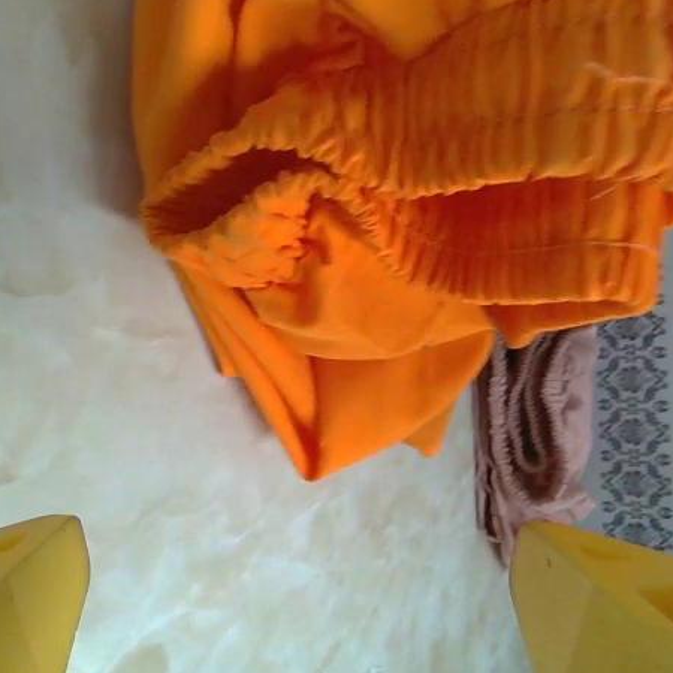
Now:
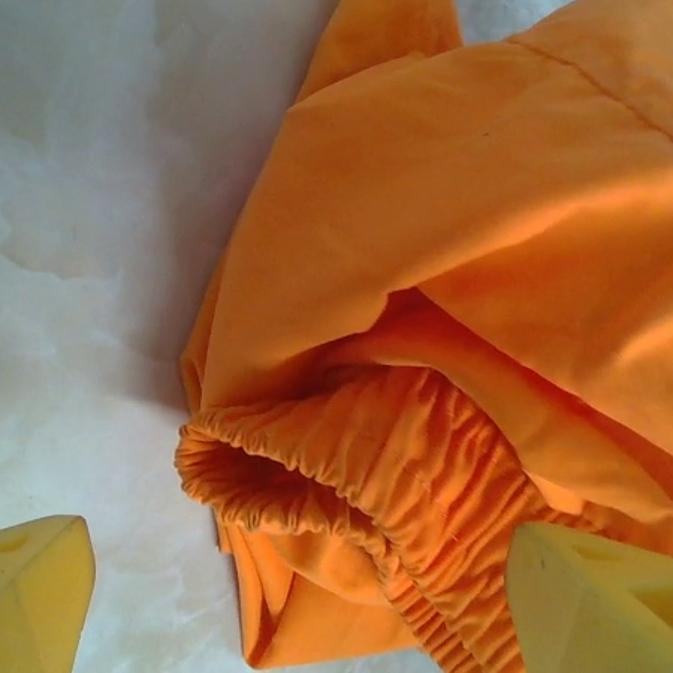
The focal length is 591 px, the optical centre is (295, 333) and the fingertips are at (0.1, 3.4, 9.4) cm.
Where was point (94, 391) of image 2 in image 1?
[110, 379]
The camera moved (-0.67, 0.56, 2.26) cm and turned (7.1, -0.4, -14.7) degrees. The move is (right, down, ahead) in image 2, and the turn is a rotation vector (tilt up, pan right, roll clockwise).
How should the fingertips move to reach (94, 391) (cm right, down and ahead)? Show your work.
Same point in image 1: (110, 379)
Lens distortion: small
Without the rotation = (110, 379) rotated by (-7.1, 0.4, 14.7) degrees = (97, 404)
Disparity in y = 404 − 391 = 13 px
Pixels from centre = 404 − 333 = 71 px
Depth = (focal length × move down − pixels from centre × move ahead) ÷ disparity = (591 × 0.56 − 71 × 2.26) ÷ 13 = (330.96 − 160.46) ÷ 13 = 170.5 ÷ 13 = 13.1 cm
Right of the camera = (x − centre x) × depth ÷ focal length = (94 − 295) × 13.1 ÷ 591 = -4.5 cm
Down from the camera = (y − centre y) × depth ÷ focal length = (391 − 333) × 13.1 ÷ 591 = 1.3 cm
From the fingertips = (right, down, depth) − fingertips = (-4.5, 1.3, 13.1) − (0.1, 3.4, 9.4) = (-4.6, -2.1, 3.7) cm
Between the fingers? no
